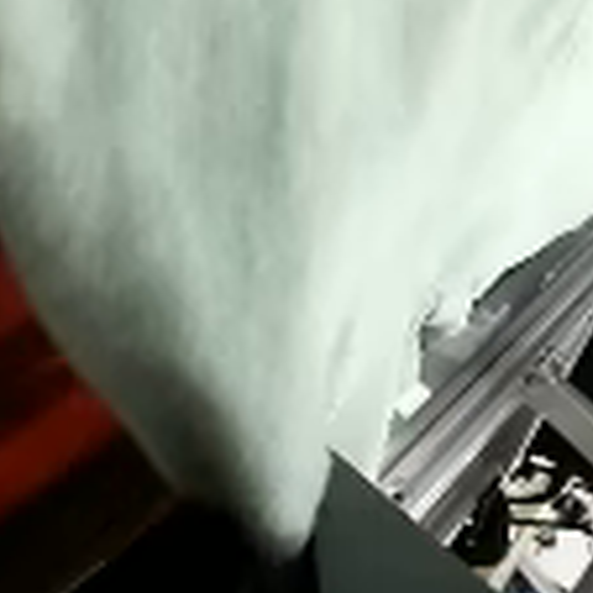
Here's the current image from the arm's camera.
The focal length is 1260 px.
depth reading for the surface at (564, 291) (cm) ... 67.5
the surface at (459, 406) depth (from camera) (cm) ... 57.1
foreground pick, the surface at (574, 301) vs the surface at (448, 369) ... surface at (448, 369)
the surface at (453, 411) ↔ the surface at (448, 369) distance (cm) ... 2.0
